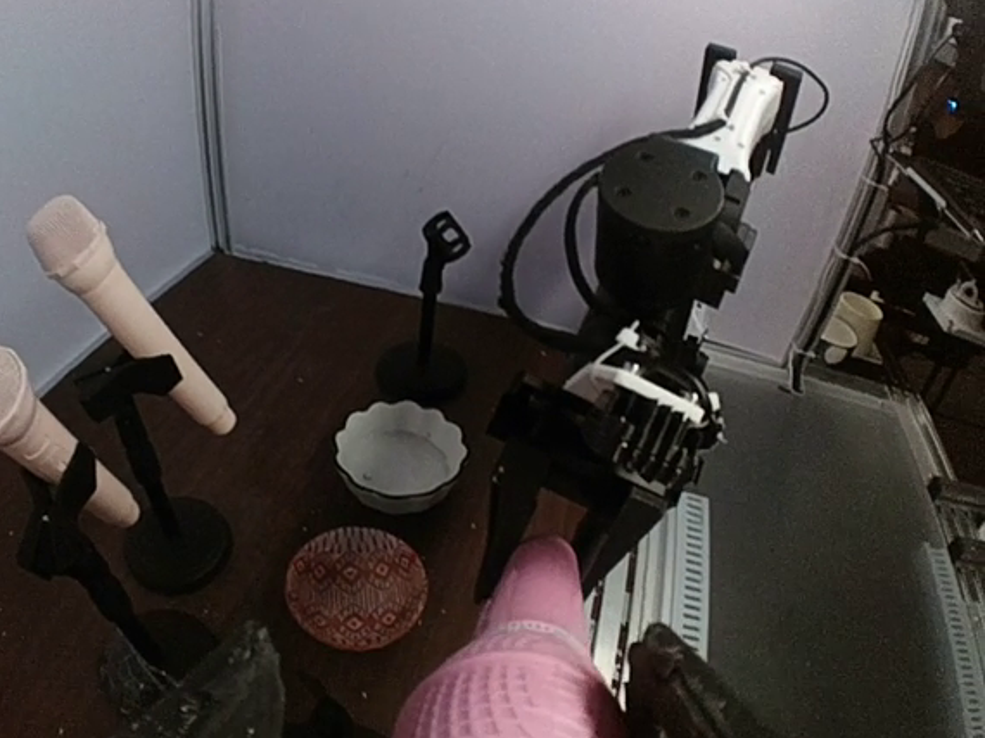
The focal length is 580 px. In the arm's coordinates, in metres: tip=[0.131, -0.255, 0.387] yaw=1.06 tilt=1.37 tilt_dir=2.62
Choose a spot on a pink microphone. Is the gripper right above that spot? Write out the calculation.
Pink microphone: at (69, 239)
Going straight down, the gripper lands at: (453, 662)
Offset right in the image ≈ -0.225 m
Offset up in the image ≈ 0.230 m
Image right, in the arm's axes = (cos(yaw), sin(yaw)) = (cos(1.06), sin(1.06)) = (0.489, 0.872)
Image up, in the arm's axes = (-sin(yaw), cos(yaw)) = (-0.872, 0.489)
Move = offset right × image right + offset up × image up = -0.225 × (0.489, 0.872) + 0.230 × (-0.872, 0.489) = (-0.311, -0.084) m
Goal = tip + move = (0.131, -0.255) + (-0.311, -0.084) = (-0.180, -0.339) m
Distance to move = √((-0.311)² + (-0.084)²) = 0.322 m
Lined up (within 0.02 m)? 0.322 ≥ 0.02, so no
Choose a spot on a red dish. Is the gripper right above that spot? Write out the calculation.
Red dish: at (356, 581)
Going straight down, the gripper lands at: (453, 662)
Offset right in the image ≈ -0.063 m
Offset up in the image ≈ 0.233 m
Image right, in the arm's axes = (cos(yaw), sin(yaw)) = (cos(1.06), sin(1.06)) = (0.489, 0.872)
Image up, in the arm's axes = (-sin(yaw), cos(yaw)) = (-0.872, 0.489)
Move = offset right × image right + offset up × image up = -0.063 × (0.489, 0.872) + 0.233 × (-0.872, 0.489) = (-0.234, 0.059) m
Goal = tip + move = (0.131, -0.255) + (-0.234, 0.059) = (-0.103, -0.196) m
Distance to move = √((-0.234)² + 0.059²) = 0.241 m
Lined up (within 0.02 m)? 0.241 ≥ 0.02, so no
